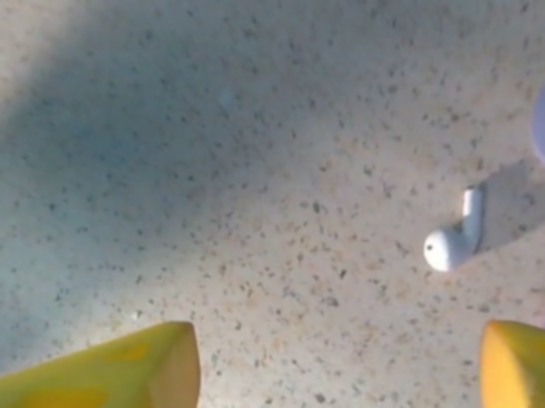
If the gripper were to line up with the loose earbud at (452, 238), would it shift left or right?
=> Right.
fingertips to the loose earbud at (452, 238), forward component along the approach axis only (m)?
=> Approx. 0.099 m.
